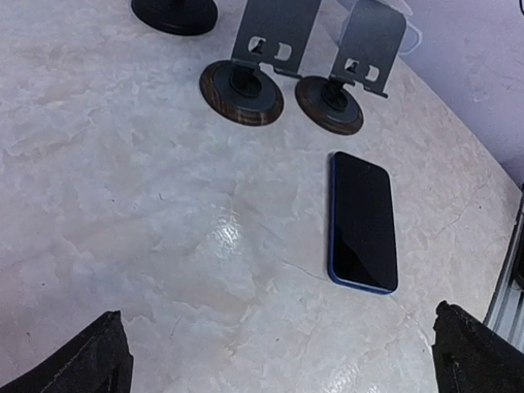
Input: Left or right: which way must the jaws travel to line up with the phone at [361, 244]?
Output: right
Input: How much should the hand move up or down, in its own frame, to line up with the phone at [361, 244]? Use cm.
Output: down: 12.6cm
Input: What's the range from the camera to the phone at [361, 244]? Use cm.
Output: about 31.6cm
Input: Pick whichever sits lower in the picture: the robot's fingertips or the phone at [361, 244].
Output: the robot's fingertips
